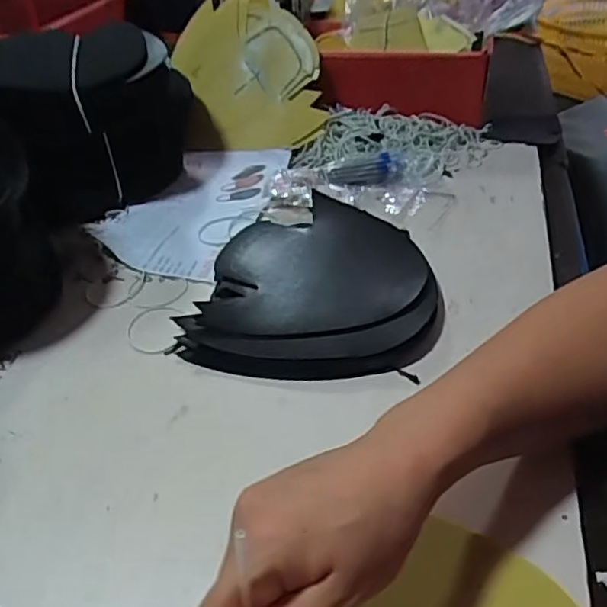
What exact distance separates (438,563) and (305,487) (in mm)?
111

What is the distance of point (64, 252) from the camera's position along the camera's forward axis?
582 millimetres

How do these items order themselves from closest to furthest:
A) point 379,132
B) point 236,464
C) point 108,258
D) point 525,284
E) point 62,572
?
1. point 62,572
2. point 236,464
3. point 525,284
4. point 108,258
5. point 379,132

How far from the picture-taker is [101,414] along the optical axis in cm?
43.4

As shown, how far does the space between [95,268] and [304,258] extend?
0.660ft

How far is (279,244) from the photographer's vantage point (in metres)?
0.534

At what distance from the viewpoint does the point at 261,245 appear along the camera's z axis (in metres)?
0.536

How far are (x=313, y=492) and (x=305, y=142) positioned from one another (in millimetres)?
459

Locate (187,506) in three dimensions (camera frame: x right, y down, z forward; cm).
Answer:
(-7.1, 12.4, 37.3)

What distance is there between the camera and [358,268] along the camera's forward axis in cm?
49.8

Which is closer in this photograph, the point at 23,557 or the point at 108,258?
the point at 23,557

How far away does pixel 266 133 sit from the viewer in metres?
0.683

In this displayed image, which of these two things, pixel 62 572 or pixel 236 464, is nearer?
pixel 62 572

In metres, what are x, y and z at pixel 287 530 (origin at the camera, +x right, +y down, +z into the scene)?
(-0.006, 0.092, 0.248)

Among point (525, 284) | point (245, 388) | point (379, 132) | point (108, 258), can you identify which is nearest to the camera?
point (245, 388)

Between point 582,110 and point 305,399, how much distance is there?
1096 mm

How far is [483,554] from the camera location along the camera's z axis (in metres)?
0.329

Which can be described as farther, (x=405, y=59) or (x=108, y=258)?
(x=405, y=59)

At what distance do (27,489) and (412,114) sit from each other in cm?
51.3

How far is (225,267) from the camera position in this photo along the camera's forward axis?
517 mm

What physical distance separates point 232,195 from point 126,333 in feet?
0.678

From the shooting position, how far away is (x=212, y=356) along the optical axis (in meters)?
0.455

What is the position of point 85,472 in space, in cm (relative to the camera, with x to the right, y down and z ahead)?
(-14.2, 11.0, 39.7)
